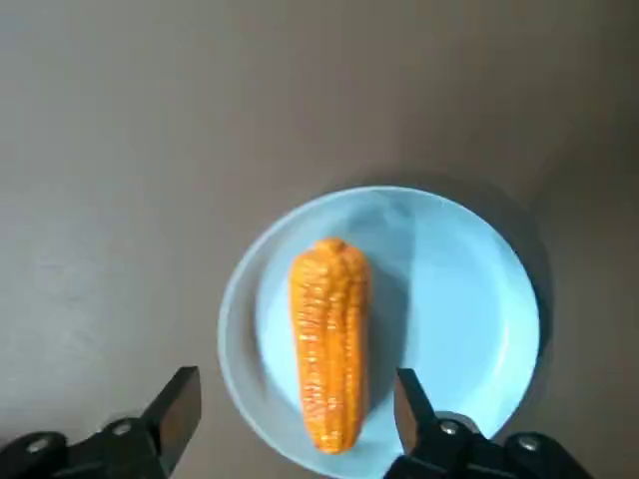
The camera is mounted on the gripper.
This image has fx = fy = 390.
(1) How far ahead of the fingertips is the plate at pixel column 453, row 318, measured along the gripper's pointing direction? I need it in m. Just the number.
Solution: 0.080
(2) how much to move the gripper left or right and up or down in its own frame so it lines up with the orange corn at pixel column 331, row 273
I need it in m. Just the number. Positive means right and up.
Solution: 0.014, 0.033
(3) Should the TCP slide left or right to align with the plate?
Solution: right
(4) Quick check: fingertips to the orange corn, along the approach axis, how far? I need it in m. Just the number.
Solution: 0.044
